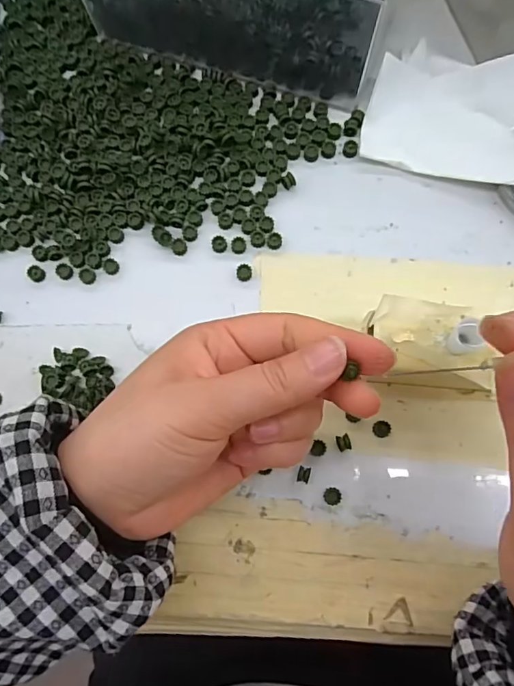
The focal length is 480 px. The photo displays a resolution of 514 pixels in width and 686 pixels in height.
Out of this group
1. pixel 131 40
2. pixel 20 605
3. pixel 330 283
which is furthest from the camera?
pixel 131 40

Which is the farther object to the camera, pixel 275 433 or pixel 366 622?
pixel 366 622

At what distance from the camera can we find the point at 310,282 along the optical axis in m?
0.273

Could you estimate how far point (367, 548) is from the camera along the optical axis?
0.767ft

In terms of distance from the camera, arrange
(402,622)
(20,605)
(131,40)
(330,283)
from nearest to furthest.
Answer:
(20,605) → (402,622) → (330,283) → (131,40)

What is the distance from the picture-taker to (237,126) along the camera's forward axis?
0.960 ft

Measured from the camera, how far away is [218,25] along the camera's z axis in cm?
27.8

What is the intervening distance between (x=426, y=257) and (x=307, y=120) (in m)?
0.109

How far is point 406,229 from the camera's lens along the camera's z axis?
27.9cm

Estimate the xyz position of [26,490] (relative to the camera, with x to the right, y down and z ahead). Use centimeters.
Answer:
(-7.6, 4.9, 15.3)

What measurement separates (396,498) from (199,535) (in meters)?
0.103

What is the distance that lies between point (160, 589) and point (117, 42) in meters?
0.317

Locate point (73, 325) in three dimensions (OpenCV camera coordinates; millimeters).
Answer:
(-105, -10, 272)

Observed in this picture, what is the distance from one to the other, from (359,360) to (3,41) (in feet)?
1.027

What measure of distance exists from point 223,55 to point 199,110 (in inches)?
1.34

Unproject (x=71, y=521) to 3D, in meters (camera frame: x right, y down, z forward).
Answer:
(-0.062, 0.060, 0.155)

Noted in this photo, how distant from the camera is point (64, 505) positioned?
157 mm

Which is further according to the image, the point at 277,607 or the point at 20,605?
the point at 277,607

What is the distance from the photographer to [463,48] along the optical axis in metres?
0.306

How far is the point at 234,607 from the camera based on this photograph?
22.8 centimetres

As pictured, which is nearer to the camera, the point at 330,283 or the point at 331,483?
the point at 331,483

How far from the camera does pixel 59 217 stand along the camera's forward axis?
0.280 m
